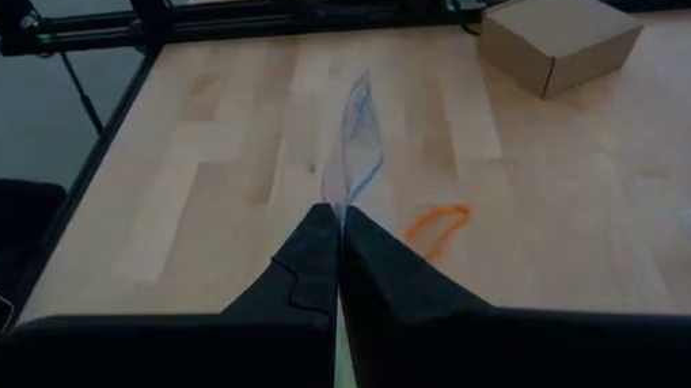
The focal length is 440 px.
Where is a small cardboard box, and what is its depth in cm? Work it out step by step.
Position in the image: (558, 38)
Edge pixels: (487, 10), (614, 70)
Apparent size = √((614 − 487)² + (70 − 10)²) = 140 px
Physical size ≈ 14.1 cm
Distance from the camera = focal length × physical size / apparent size = 440 × 14.1 / 140 = 44.3 cm
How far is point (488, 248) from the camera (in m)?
0.350
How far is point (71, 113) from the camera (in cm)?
178.6
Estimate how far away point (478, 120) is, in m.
0.444
